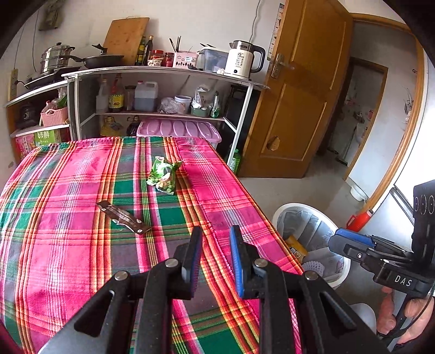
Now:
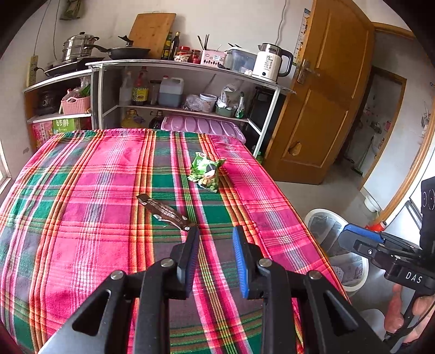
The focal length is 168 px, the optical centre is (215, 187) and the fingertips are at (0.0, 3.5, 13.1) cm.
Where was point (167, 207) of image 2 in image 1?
[123, 212]
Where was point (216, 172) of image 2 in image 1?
[172, 174]
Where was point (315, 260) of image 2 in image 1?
[279, 258]
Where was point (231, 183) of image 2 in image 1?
[190, 184]
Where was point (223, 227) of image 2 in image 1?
[177, 228]
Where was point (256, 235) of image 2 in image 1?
[210, 235]
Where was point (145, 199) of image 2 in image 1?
[105, 206]
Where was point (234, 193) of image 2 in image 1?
[191, 194]
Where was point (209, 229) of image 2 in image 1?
[162, 231]
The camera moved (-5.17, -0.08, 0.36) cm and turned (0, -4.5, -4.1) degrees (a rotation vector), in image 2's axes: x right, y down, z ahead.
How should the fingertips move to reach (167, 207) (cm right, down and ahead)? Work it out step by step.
Same point in image 1: (123, 212)
Lens distortion: too large to triangulate
Depth by eye ≈ 22.0 cm
Right of the camera ≈ -6.5 cm
Down from the camera ≈ 2.7 cm
From the fingertips = (right, down, depth) - fingertips = (-6.5, 2.7, 22.0) - (0.0, 3.5, 13.1) = (-6.5, -0.8, 8.9) cm
Between the fingers? no
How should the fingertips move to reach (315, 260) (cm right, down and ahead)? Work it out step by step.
Same point in image 1: (279, 258)
Lens distortion: too large to triangulate
Depth by eye ≈ 20.7 cm
Right of the camera ≈ 15.5 cm
Down from the camera ≈ 11.3 cm
From the fingertips = (right, down, depth) - fingertips = (15.5, 11.3, 20.7) - (0.0, 3.5, 13.1) = (15.5, 7.8, 7.6) cm
Between the fingers? no
